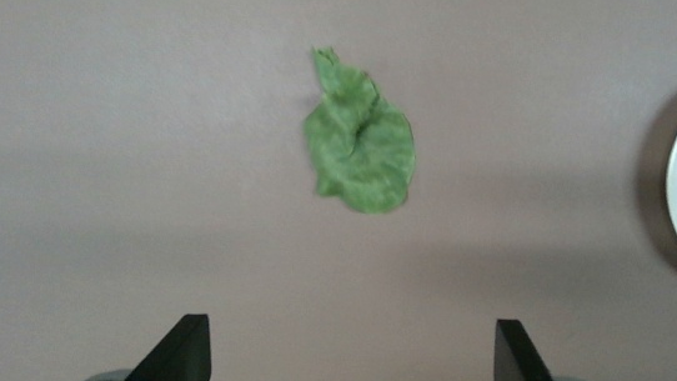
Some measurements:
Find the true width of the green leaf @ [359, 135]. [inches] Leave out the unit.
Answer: 3.5
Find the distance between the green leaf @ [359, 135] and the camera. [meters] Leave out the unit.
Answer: 0.411
